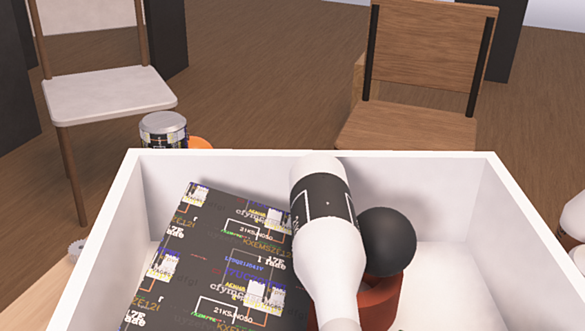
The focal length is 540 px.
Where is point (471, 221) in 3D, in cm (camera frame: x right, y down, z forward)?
(20.8, 6.5, 62.5)

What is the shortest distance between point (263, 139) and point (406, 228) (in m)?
2.234

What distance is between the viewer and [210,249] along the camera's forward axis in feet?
1.604

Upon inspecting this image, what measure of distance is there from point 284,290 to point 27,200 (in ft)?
6.670

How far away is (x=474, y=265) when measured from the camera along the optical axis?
60.8cm

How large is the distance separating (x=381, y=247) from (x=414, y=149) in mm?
1284

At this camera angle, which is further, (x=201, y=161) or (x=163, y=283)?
(x=201, y=161)

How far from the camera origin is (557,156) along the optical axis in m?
2.649

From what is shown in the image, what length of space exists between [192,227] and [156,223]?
5.03 inches

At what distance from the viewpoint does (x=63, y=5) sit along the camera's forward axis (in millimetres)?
2015

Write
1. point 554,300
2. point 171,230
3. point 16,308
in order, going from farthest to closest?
1. point 16,308
2. point 171,230
3. point 554,300

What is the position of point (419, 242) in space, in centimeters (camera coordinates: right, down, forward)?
(15.2, 9.2, 64.1)

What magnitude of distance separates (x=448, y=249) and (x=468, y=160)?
0.376 ft

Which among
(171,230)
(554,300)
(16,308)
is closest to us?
(554,300)

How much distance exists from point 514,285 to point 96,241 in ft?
1.263

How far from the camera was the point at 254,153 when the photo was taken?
0.577 m

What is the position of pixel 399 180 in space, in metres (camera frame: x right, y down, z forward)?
(0.118, 0.016, 0.596)

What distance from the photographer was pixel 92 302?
419 mm

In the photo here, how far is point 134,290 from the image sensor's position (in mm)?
551

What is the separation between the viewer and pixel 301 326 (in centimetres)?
45.2

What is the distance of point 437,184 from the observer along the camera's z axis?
60.0 cm

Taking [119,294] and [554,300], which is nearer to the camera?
[554,300]

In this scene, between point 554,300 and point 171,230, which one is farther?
point 171,230
